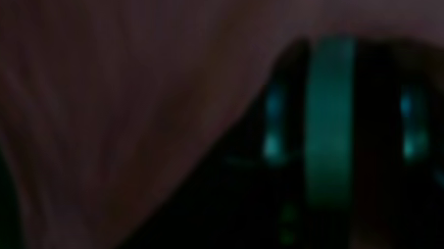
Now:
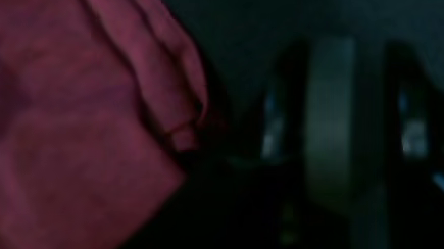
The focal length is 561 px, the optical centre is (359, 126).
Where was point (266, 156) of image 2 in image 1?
on the gripper
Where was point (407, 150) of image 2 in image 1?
on the gripper
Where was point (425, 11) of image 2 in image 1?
out of view
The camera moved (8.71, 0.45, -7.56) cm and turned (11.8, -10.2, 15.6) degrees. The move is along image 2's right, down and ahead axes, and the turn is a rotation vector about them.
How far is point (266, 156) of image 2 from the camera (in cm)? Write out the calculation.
Same point in image 1: it moves with the camera, so can't triangulate
Depth by eye ≈ 7.9 cm
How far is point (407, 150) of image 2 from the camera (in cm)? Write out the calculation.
Same point in image 1: it moves with the camera, so can't triangulate
Depth by eye ≈ 8.2 cm
